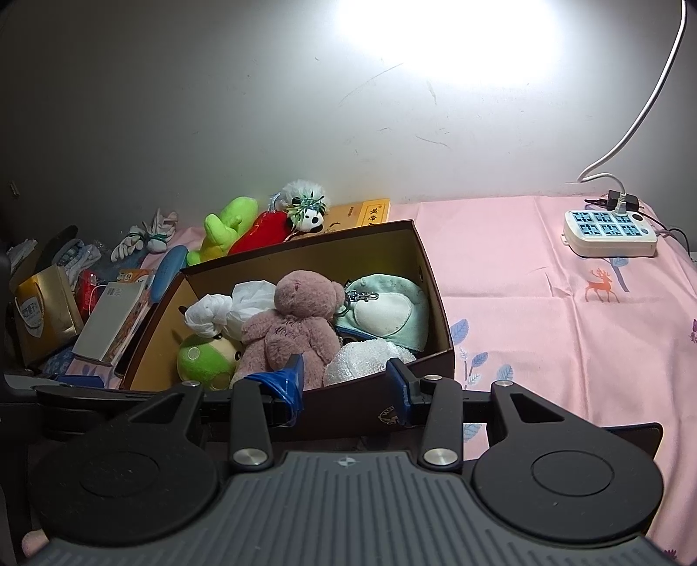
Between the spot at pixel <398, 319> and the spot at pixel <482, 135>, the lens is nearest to the spot at pixel <398, 319>.
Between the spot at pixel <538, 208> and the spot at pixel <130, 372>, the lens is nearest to the spot at pixel <130, 372>.
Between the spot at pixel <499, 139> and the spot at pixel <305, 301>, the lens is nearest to the spot at pixel <305, 301>.
